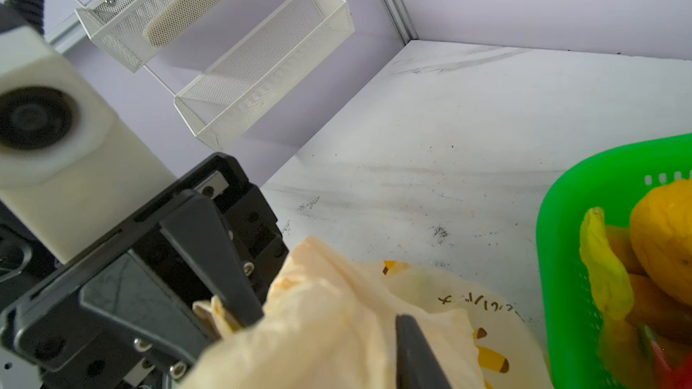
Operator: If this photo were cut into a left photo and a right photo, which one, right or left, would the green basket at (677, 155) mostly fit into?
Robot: right
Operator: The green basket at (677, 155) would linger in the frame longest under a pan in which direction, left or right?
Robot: right
